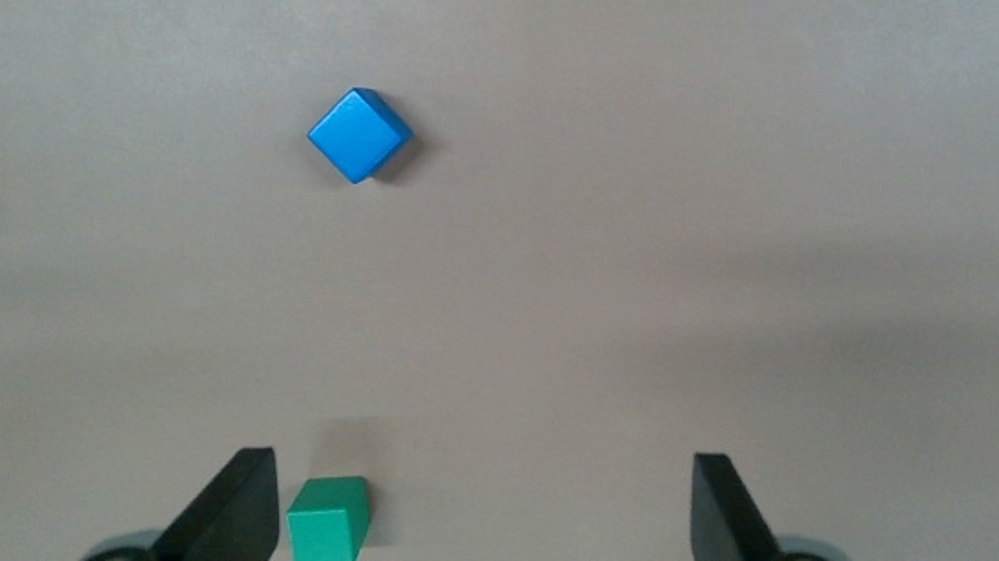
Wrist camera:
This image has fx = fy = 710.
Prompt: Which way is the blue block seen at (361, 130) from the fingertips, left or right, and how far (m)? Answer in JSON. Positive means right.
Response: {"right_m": -0.110}

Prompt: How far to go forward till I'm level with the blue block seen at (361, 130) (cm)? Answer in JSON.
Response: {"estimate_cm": 34.4}

